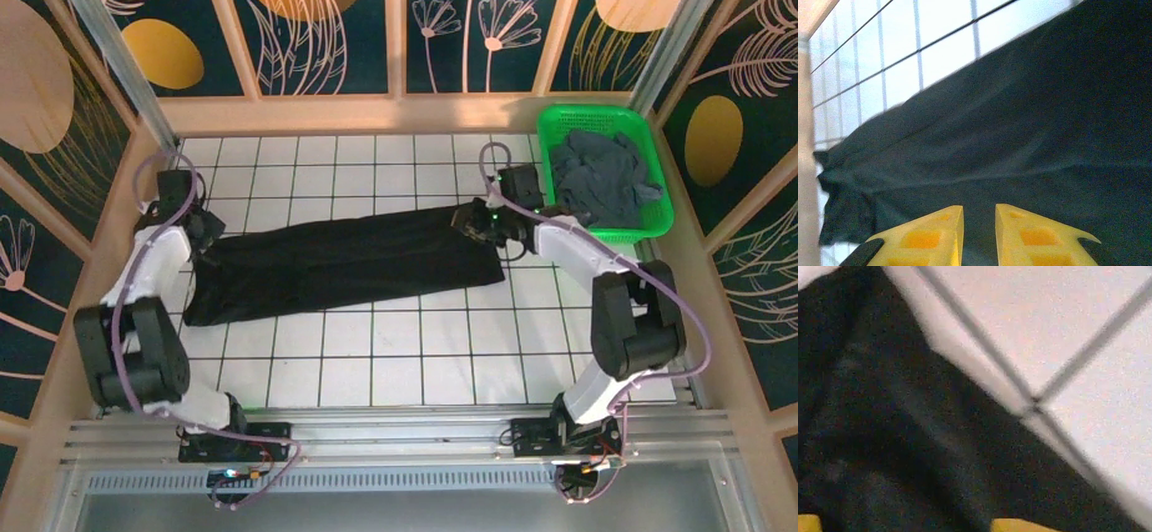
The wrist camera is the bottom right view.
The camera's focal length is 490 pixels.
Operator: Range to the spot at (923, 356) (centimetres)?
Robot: 18.8 centimetres
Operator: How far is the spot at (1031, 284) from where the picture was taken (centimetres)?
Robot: 23.0 centimetres
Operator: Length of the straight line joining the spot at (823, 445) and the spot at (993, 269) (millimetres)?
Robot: 110 millimetres
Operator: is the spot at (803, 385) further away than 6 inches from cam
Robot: Yep
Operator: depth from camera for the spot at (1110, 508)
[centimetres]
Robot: 23.5 centimetres
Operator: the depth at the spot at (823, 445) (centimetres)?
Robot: 18.5 centimetres
